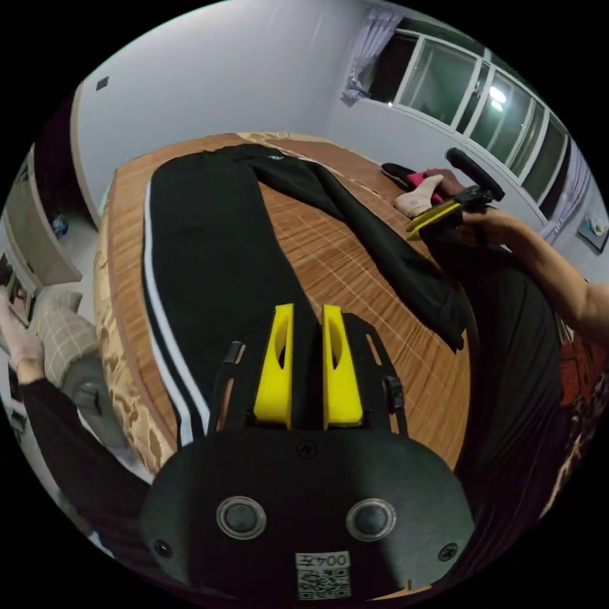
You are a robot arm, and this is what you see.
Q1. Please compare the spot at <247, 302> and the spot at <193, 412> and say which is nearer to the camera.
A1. The spot at <193, 412>.

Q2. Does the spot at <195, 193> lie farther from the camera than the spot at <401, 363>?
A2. Yep.

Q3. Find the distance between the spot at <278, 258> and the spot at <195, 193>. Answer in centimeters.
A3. 32.4 cm.

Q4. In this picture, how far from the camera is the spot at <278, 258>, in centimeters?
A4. 31.6 cm.

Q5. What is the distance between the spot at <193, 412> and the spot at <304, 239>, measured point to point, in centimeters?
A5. 37.0 cm.

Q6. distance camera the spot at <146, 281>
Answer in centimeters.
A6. 22.8 cm.

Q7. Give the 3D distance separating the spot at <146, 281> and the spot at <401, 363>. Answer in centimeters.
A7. 45.5 cm.

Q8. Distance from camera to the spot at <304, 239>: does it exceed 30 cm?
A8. Yep.

